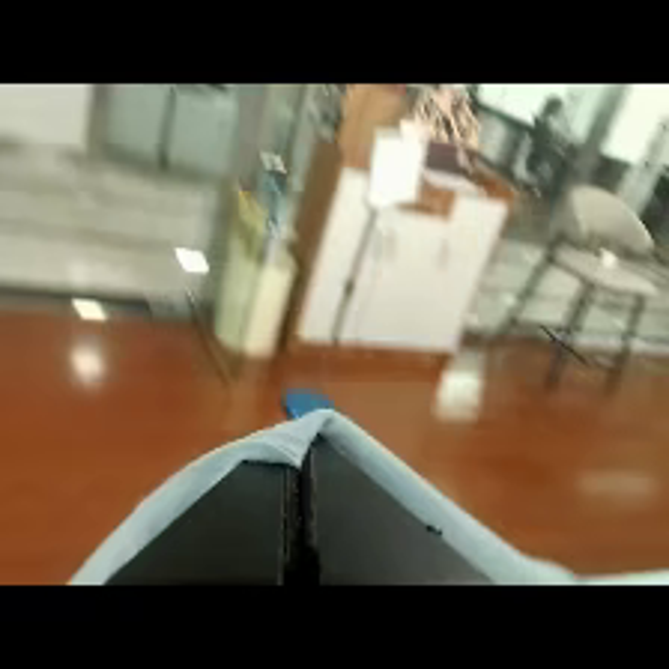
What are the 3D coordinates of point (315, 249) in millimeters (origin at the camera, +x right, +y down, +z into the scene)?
(11, -285, 2111)

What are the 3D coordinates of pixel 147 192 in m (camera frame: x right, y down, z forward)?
(-0.461, -0.434, 2.023)

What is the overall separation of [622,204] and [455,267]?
0.69 m

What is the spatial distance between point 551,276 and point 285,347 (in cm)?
103.7

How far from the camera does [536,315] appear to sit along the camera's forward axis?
2669mm

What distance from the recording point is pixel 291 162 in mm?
2004

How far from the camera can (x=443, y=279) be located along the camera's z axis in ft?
7.76

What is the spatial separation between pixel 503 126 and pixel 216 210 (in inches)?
34.92

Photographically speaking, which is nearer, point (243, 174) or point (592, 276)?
point (243, 174)

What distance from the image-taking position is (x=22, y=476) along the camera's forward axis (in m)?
1.51

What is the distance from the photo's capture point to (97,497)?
1514 mm

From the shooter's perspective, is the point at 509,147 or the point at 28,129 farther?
the point at 509,147

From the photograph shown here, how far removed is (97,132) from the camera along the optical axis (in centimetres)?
186.5

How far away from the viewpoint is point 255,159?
6.530 ft

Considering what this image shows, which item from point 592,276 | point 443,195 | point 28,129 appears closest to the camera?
point 28,129

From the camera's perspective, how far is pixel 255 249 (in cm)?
206.7

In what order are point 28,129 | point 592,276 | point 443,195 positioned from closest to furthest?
1. point 28,129
2. point 443,195
3. point 592,276

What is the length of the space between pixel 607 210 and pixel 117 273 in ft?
5.49

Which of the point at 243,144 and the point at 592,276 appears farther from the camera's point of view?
the point at 592,276

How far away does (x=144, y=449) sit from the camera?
1.69m

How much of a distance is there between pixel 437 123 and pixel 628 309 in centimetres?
135.4

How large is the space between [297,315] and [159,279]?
0.43 metres

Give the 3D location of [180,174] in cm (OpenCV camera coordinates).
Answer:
(-36.9, -48.5, 202.7)
